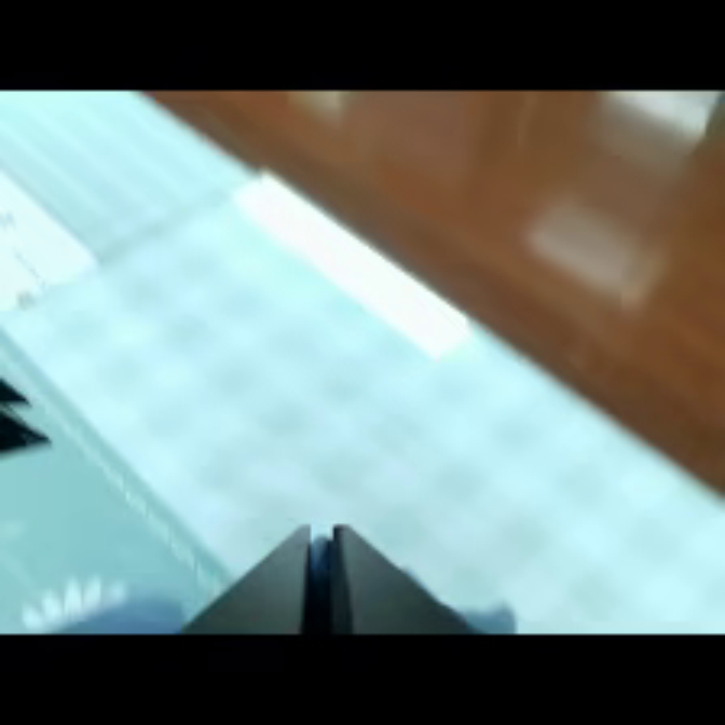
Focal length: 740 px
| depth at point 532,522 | 65 cm |
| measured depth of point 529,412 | 71 cm |
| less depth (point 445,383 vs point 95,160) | Point 445,383 |
